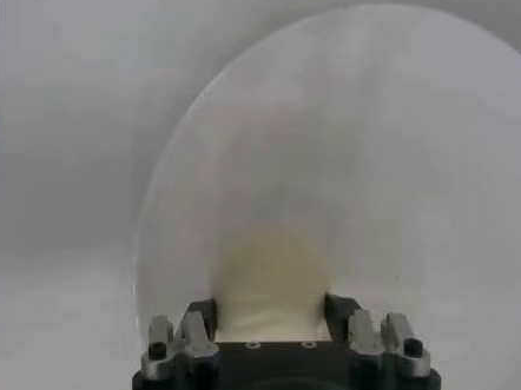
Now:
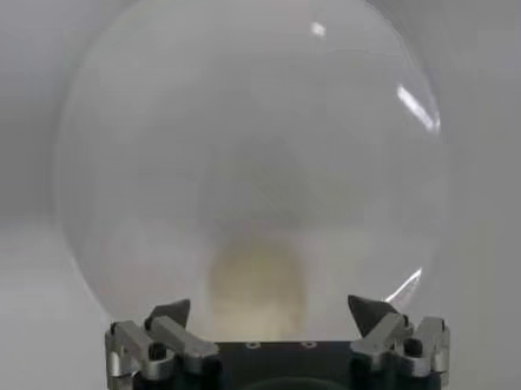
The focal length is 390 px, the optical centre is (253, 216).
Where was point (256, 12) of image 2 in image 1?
[391, 61]
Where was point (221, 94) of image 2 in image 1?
[335, 158]
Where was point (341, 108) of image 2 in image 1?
[475, 182]
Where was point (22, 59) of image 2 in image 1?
[106, 102]
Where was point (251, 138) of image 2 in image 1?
[365, 212]
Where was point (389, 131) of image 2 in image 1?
out of view
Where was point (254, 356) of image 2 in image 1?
on the gripper
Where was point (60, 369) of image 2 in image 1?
out of view
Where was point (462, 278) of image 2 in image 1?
out of view
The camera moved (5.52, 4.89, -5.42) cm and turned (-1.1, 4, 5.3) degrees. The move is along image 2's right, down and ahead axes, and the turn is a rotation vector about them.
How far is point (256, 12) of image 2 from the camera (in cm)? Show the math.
In image 1: (391, 61)
Lens distortion: small
With the camera's turn undone = (391, 61) rotated by (1.1, -4, -5.3) degrees = (347, 45)
Disparity in x = 347 - 256 = 91 px
Pixels from centre = 347 - 253 = 94 px
Depth = (focal length × move right - pixels from centre × move ahead) / disparity = (390 × 5.52 - 94 × (-5.42)) / 91 = (2152.8 - (-509.48)) / 91 = 2662.28 / 91 = 29.3 cm
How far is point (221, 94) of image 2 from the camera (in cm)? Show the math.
In image 1: (335, 158)
Lens distortion: small
With the camera's turn undone = (335, 158) rotated by (1.1, -4, -5.3) degrees = (301, 145)
Disparity in x = 301 - 221 = 80 px
Pixels from centre = 301 - 253 = 48 px
Depth = (focal length × move right - pixels from centre × move ahead) / disparity = (390 × 5.52 - 48 × (-5.42)) / 80 = (2152.8 - (-260.16)) / 80 = 2412.96 / 80 = 30.2 cm
